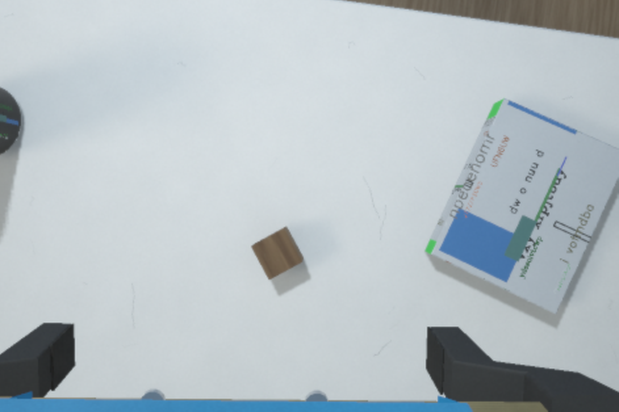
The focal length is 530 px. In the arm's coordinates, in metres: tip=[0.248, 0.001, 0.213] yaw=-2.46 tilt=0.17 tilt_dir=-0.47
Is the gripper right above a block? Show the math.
Block: pixel (277, 252)
Where the gripper would land: (287, 267)
Error right in the picture ≈ -0.006 m
Error up in the picture ≈ 0.010 m
Picture right, in the arm's axes = (cos(yaw), sin(yaw)) = (cos(-2.46), sin(-2.46)) = (-0.777, -0.630)
Picture up, in the arm's axes = (-sin(yaw), cos(yaw)) = (0.630, -0.777)
Move = error right × picture right + error up × picture up = -0.006 × (-0.777, -0.630) + 0.010 × (0.630, -0.777) = (0.011, -0.004) m
Target = tip + move = (0.248, 0.001) + (0.011, -0.004) = (0.259, -0.003) m
Length of the move = √(0.011² + (-0.004)²) = 0.012 m
Lined up (within 0.02 m)? 0.012 < 0.02, so yes
